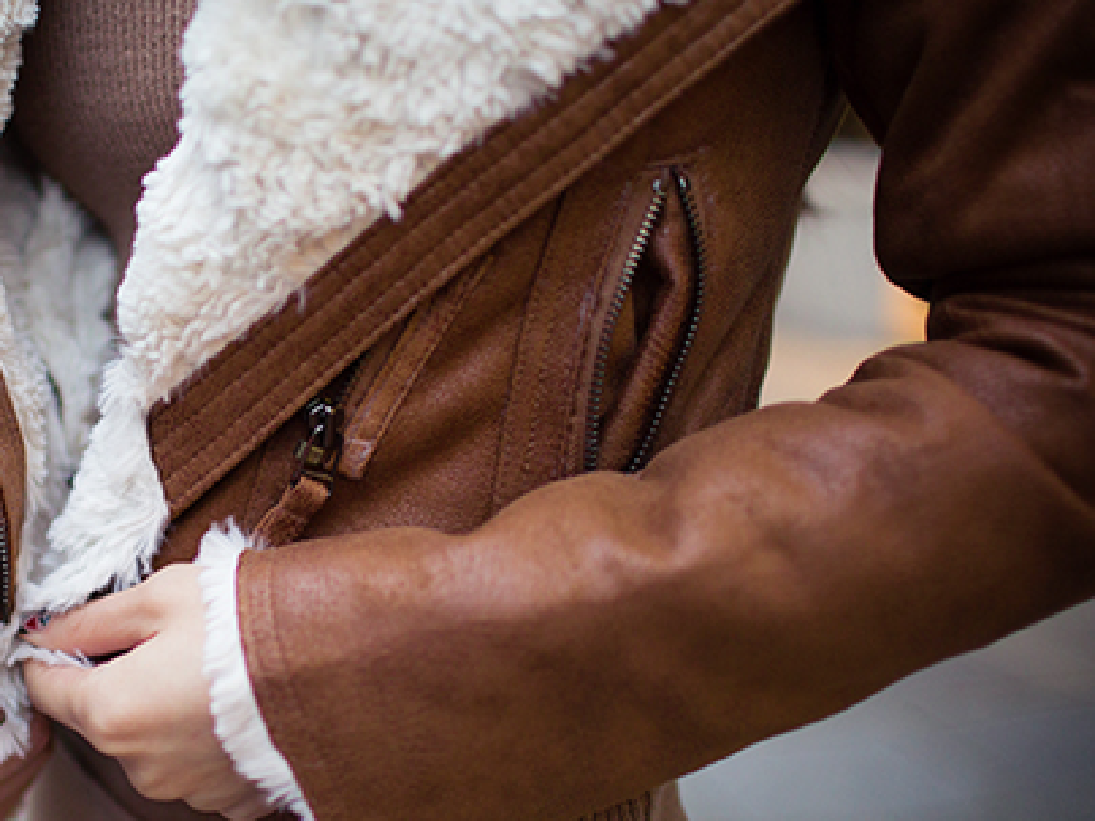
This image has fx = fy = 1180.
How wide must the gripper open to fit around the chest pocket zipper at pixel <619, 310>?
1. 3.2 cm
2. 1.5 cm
1
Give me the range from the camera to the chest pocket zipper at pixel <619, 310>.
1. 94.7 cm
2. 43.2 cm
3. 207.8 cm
2
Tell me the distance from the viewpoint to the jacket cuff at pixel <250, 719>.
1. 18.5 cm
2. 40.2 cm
2
